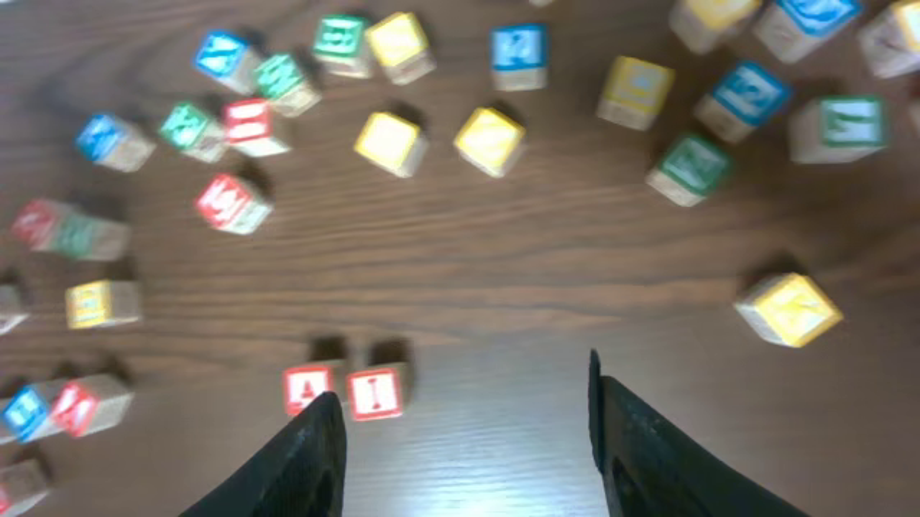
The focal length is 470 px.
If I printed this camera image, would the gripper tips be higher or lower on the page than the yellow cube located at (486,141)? lower
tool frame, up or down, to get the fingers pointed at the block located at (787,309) down
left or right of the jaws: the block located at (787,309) right
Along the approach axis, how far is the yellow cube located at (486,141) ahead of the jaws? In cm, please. approx. 22.8 centimetres
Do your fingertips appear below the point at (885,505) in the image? no
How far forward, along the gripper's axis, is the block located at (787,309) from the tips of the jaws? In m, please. approx. 0.152 metres
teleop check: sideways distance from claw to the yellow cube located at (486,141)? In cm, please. 1.8 centimetres to the right
